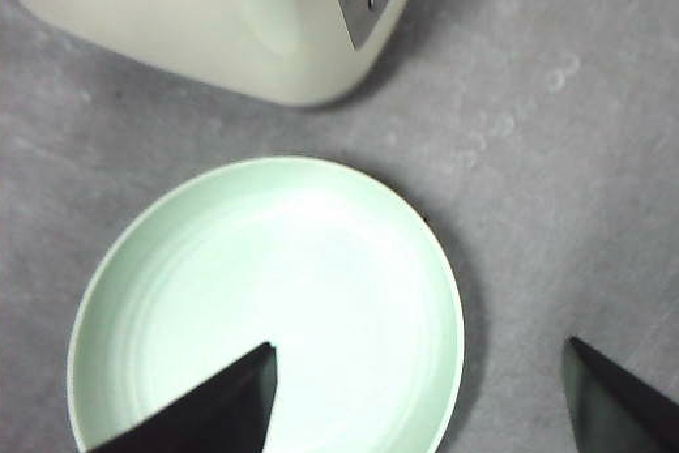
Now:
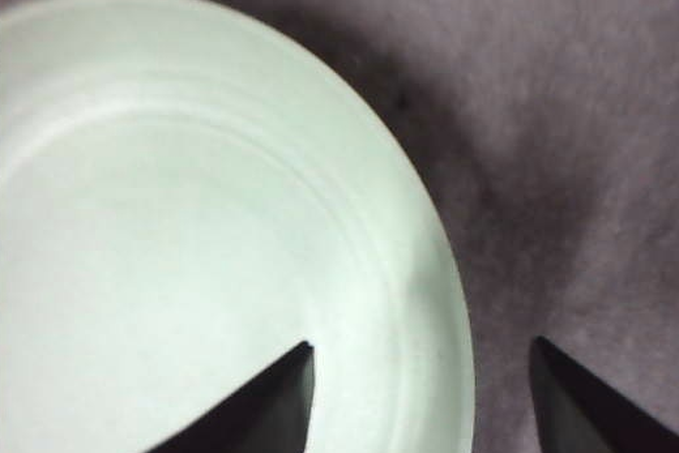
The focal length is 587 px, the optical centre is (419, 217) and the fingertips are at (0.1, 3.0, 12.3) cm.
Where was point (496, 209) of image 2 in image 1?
[471, 270]
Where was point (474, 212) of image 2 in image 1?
[461, 271]
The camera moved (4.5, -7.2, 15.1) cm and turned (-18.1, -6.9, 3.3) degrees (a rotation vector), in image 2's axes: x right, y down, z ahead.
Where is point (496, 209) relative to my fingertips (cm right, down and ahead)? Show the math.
In image 1: (471, 270)
Lens distortion: small
Without the rotation = (471, 270) rotated by (18.1, 6.9, -3.3) degrees = (544, 76)
Parallax in y = 76 - 209 = -133 px
Pixels from centre = 76 - 217 = -141 px
Depth = (focal length × move down - pixels from centre × move ahead) / parallax = (587 × (-7.2) - (-141) × 15.1) / (-133) = (-4226.4 - (-2129.1)) / (-133) = -2097.3 / (-133) = 15.8 cm
Right of the camera = (x - centre x) × depth / focal length = (496 - 419) × 15.8 / 587 = 2.1 cm
Down from the camera = (y - centre y) × depth / focal length = (209 - 217) × 15.8 / 587 = -0.2 cm
From the fingertips = (right, down, depth) - fingertips = (2.1, -0.2, 15.8) - (0.1, 3.0, 12.3) = (2.0, -3.2, 3.5) cm
Between the fingers? no
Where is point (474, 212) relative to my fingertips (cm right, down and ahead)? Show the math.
In image 1: (461, 271)
Lens distortion: small
Without the rotation = (461, 271) rotated by (18.1, 6.9, -3.3) degrees = (533, 78)
Parallax in y = 78 - 212 = -134 px
Pixels from centre = 78 - 217 = -139 px
Depth = (focal length × move down - pixels from centre × move ahead) / parallax = (587 × (-7.2) - (-139) × 15.1) / (-134) = (-4226.4 - (-2098.9)) / (-134) = -2127.5 / (-134) = 15.9 cm
Right of the camera = (x - centre x) × depth / focal length = (474 - 419) × 15.9 / 587 = 1.5 cm
Down from the camera = (y - centre y) × depth / focal length = (212 - 217) × 15.9 / 587 = -0.1 cm
From the fingertips = (right, down, depth) - fingertips = (1.5, -0.1, 15.9) - (0.1, 3.0, 12.3) = (1.4, -3.1, 3.6) cm
Between the fingers? no
